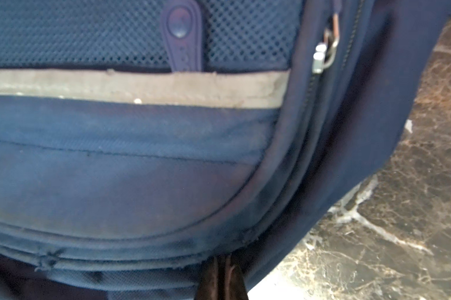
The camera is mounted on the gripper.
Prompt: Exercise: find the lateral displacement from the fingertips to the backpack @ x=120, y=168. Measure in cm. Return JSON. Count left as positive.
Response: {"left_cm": 4}

